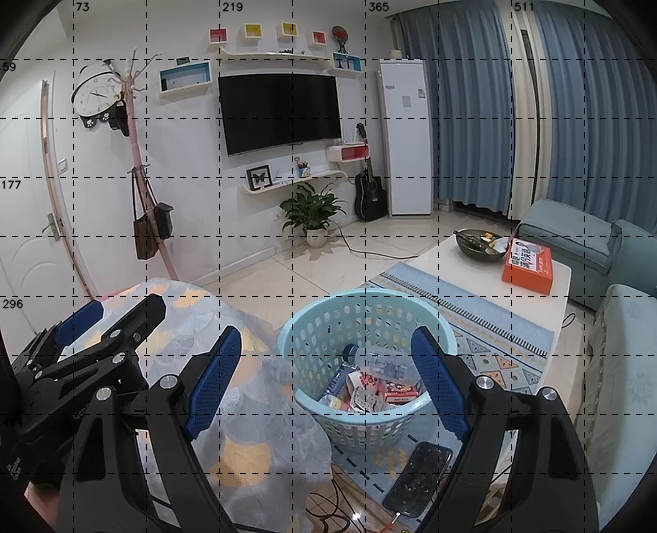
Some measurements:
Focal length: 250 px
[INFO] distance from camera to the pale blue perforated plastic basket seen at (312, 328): 0.4 m
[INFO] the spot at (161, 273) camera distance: 1.6 m
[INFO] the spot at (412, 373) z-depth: 0.4 m
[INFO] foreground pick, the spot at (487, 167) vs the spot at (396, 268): The spot at (396, 268)
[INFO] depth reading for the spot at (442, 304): 0.8 m
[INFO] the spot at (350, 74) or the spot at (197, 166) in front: The spot at (197, 166)
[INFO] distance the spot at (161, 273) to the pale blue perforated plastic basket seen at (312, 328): 1.7 m
